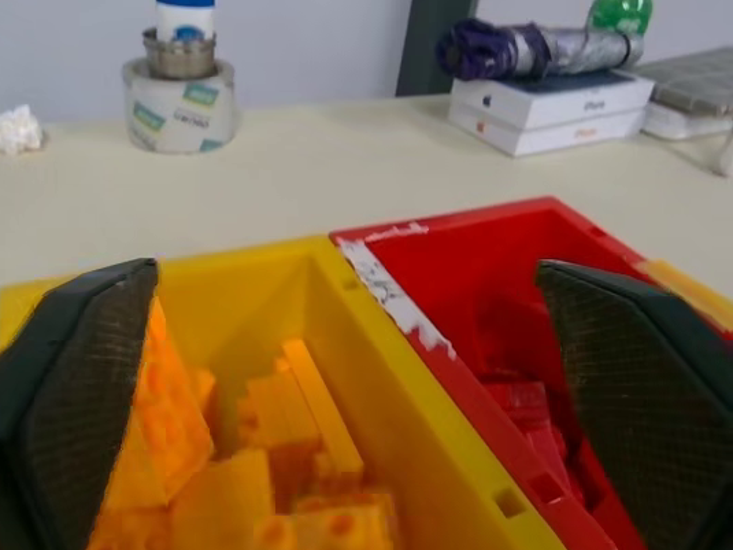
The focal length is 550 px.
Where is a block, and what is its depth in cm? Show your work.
Location: (225, 501)
Edge pixels: (173, 504), (273, 504)
Size in the image = 273 − 173 = 100 px
Real size ≈ 3.0 cm
Depth = focal length × real size ÷ size in the image = 550 × 3.0 ÷ 100 = 16.5 cm
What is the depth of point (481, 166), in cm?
47.6
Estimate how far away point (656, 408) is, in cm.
6.8
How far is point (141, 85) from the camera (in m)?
0.435
